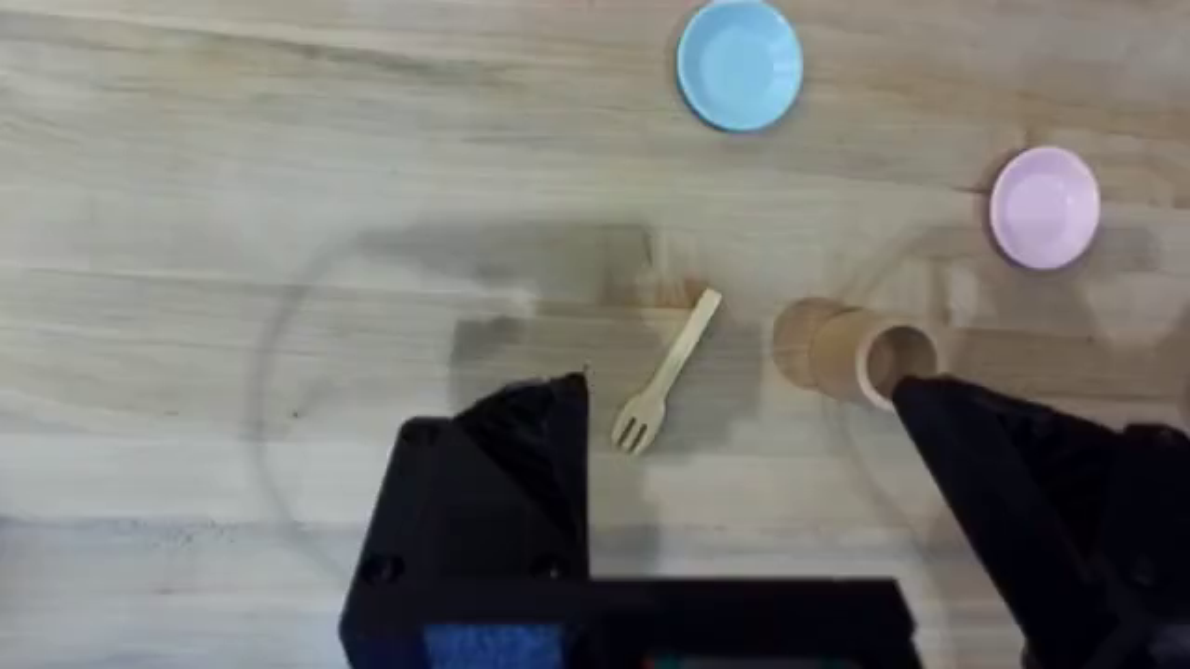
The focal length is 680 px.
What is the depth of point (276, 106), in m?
0.388
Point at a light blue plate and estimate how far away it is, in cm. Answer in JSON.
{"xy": [742, 65], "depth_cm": 42.0}
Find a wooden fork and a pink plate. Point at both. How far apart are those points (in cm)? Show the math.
Wooden fork: pixel (668, 374), depth ≈ 42.8 cm
Pink plate: pixel (1042, 207), depth ≈ 45.4 cm
Offset across the image ≈ 27.7 cm
Depth offset = 45.4 − 42.8 = 2.6 cm
Straight-line distance = √(offset across the image² + depth offset²) = √(27.7² + 2.6²) = 27.8 cm
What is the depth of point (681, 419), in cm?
43.2
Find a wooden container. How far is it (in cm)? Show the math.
Location: (854, 350)
Opposite edges: (842, 398), (865, 308)
Size in pixels = √((865 − 842)² + (398 − 308)²) = 93 px
Actual size ≈ 5.7 cm
Depth = focal length × actual size ÷ size in pixels = 680 × 5.7 ÷ 93 = 41.7 cm
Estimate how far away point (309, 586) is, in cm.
40.6
